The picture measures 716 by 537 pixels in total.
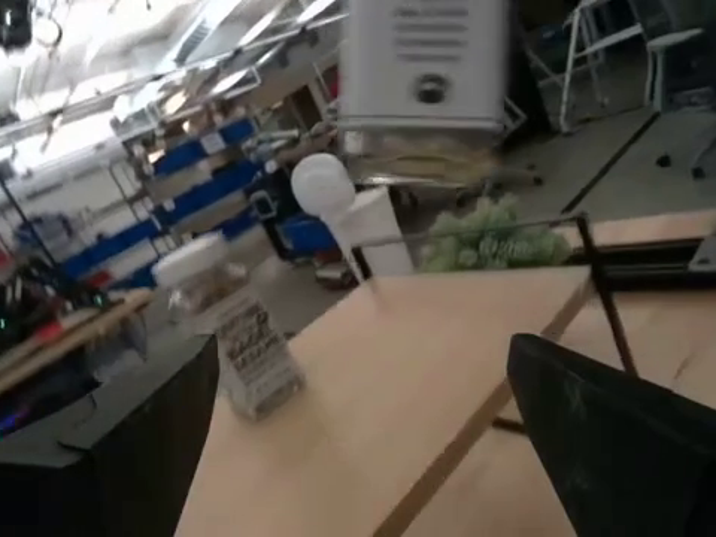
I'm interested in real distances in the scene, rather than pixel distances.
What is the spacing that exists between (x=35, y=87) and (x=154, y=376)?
17.164ft

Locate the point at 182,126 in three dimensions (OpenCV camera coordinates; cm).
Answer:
(-165.4, -134.1, 445.1)

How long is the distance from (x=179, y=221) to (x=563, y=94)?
310.1cm

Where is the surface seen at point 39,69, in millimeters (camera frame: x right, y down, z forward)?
(-2774, -1736, 4014)

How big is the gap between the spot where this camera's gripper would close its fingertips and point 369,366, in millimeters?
188

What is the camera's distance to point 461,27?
13.2cm

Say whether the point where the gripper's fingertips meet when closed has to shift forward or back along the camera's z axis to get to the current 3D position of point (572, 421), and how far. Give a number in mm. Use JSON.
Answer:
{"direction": "back", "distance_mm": 21}

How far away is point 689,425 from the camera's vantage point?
67 millimetres

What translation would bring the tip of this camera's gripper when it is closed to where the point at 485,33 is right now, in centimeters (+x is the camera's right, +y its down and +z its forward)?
(3.1, -8.3, 2.2)

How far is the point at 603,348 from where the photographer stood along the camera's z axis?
1.511ft

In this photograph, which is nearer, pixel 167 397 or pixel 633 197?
pixel 167 397

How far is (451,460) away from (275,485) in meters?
0.083

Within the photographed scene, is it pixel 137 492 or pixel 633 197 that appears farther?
pixel 633 197

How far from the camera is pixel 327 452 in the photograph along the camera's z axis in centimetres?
23.2

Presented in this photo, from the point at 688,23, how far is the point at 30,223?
4.547 meters

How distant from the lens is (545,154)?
395.9cm

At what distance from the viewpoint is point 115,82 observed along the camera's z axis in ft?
14.422

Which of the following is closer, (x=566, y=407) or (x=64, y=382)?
(x=566, y=407)

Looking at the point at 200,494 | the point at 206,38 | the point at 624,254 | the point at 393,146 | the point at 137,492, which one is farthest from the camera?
the point at 206,38

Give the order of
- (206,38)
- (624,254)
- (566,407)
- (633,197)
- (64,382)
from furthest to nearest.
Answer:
(206,38) → (633,197) → (64,382) → (624,254) → (566,407)

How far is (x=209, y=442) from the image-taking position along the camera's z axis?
289mm

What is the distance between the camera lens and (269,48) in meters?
4.569

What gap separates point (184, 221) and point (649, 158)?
3.259 m

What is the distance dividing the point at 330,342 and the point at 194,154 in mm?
4000

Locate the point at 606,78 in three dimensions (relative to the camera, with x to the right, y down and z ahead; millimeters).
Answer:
(1933, -1486, 3883)

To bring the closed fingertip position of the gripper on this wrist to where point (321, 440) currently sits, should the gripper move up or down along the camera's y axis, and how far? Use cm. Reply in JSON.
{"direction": "down", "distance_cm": 6.7}

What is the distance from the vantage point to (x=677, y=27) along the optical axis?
2.605 m
